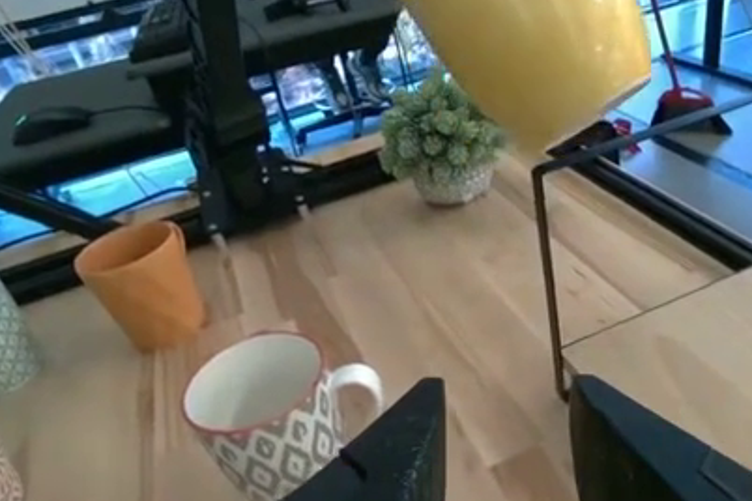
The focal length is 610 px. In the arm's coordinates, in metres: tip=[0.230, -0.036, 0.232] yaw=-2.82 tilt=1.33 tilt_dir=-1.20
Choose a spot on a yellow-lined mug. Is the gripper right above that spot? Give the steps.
Yellow-lined mug: at (530, 25)
Spot straight below the gripper: below the image
Gap right in the image ≈ 0.022 m
Gap up in the image ≈ 0.158 m
Image right, in the arm's axes = (cos(yaw), sin(yaw)) = (cos(-2.82), sin(-2.82)) = (-0.949, -0.316)
Image up, in the arm's axes = (-sin(yaw), cos(yaw)) = (0.316, -0.949)
Move = gap right × image right + gap up × image up = 0.022 × (-0.949, -0.316) + 0.158 × (0.316, -0.949) = (0.029, -0.157) m
Target = tip + move = (0.230, -0.036) + (0.029, -0.157) = (0.259, -0.193) m
Length of the move = √(0.029² + (-0.157)²) = 0.160 m
Lined up (within 0.02 m)? 0.160 ≥ 0.02, so no
